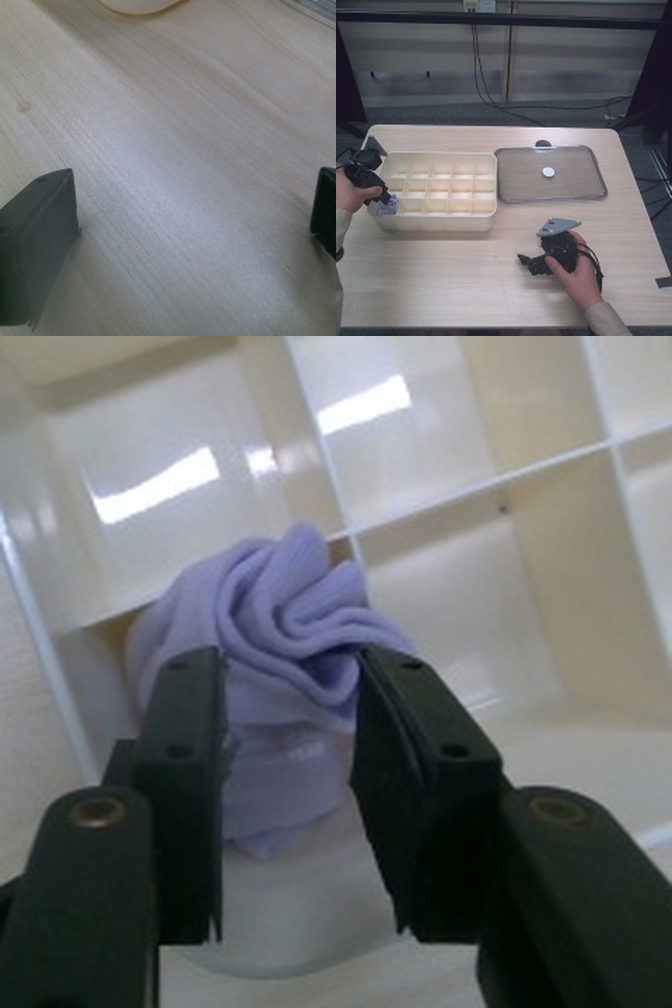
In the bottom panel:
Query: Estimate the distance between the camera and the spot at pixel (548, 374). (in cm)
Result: 15.8 cm
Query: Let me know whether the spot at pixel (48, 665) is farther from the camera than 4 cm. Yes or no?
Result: yes
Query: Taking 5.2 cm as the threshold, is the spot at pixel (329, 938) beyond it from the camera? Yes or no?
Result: yes
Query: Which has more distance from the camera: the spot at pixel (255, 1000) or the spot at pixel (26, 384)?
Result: the spot at pixel (255, 1000)
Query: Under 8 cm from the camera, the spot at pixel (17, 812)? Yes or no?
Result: no
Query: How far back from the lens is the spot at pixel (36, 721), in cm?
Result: 17.1 cm
